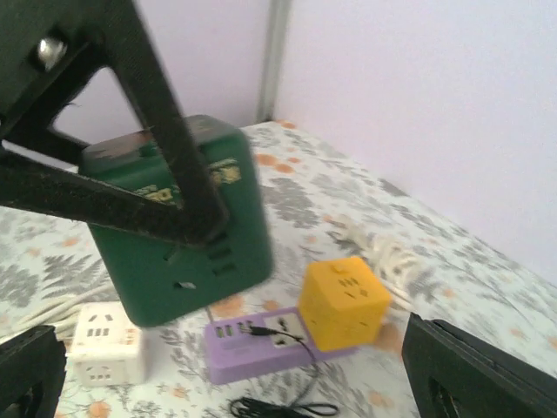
Operator: Is the white plug seen at [105, 354] farther from the camera or closer to it than the dark green cube plug seen at [171, 279]?
Robot: Farther
Operator: Is the measured width of the white plug seen at [105, 354] below 10 centimeters? (yes/no)
Robot: Yes
Operator: With the white plug seen at [105, 354] as the fixed target, is the dark green cube plug seen at [171, 279] moved down or up in the image?
Robot: Down
